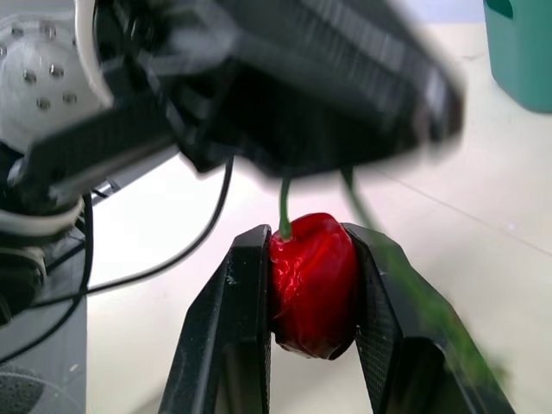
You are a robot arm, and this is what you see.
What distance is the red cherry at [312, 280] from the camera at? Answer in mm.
69mm

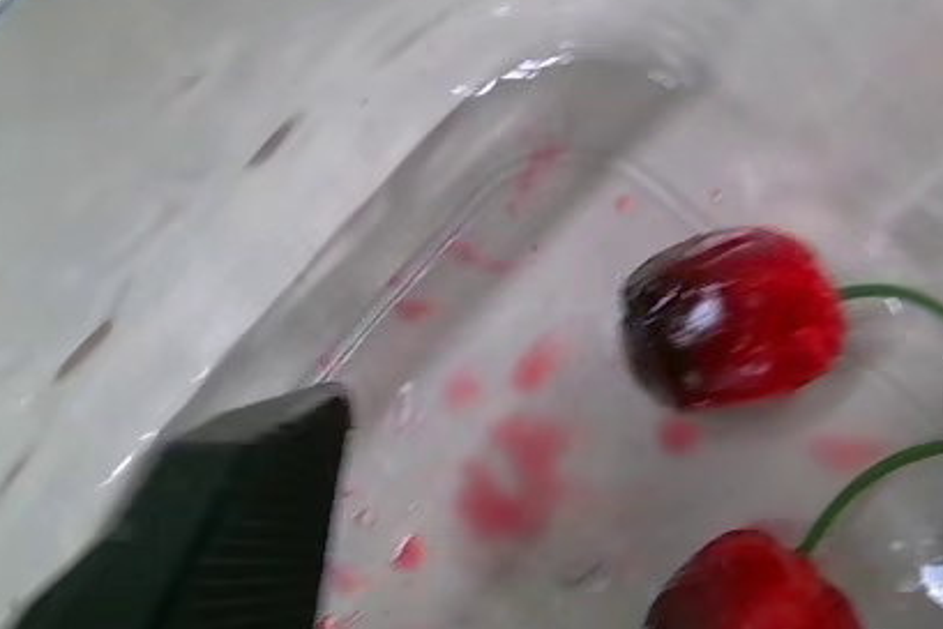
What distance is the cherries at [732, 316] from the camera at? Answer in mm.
125mm

